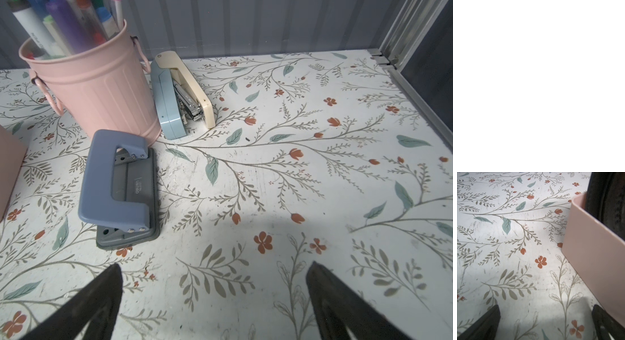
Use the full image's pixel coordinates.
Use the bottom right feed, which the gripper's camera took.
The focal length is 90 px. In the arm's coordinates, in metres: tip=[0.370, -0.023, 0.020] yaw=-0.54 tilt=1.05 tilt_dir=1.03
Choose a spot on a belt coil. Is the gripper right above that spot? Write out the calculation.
Belt coil: pixel (607, 201)
Spot straight below the gripper: (545, 310)
Gap right in the image ~ 0.051 m
Gap up in the image ~ 0.065 m
Image right, in the arm's axes = (cos(yaw), sin(yaw)) = (cos(-0.54), sin(-0.54)) = (0.858, -0.514)
Image up, in the arm's axes = (-sin(yaw), cos(yaw)) = (0.514, 0.858)
Move = gap right * image right + gap up * image up = 0.051 * (0.858, -0.514) + 0.065 * (0.514, 0.858) = (0.077, 0.030) m
Goal = tip + move = (0.370, -0.023) + (0.077, 0.030) = (0.447, 0.007) m
Distance to move = sqrt(0.077**2 + 0.030**2) = 0.083 m
Lined up (within 0.02 m)? 0.083 >= 0.02, so no
